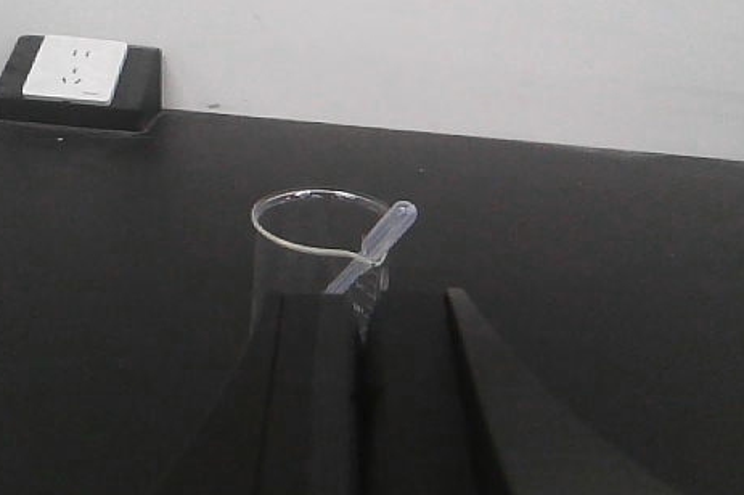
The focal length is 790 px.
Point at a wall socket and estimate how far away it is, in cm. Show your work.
Position in the image: (71, 68)
Edges: (33, 65), (119, 74)
Apparent size = sqrt((119 - 33)^2 + (74 - 65)^2) = 86 px
Real size: about 8.3 cm
Depth = focal length * real size / apparent size = 790 * 8.3 / 86 = 76.2 cm
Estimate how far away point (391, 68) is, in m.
0.848
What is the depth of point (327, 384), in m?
0.092
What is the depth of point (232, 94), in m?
0.855
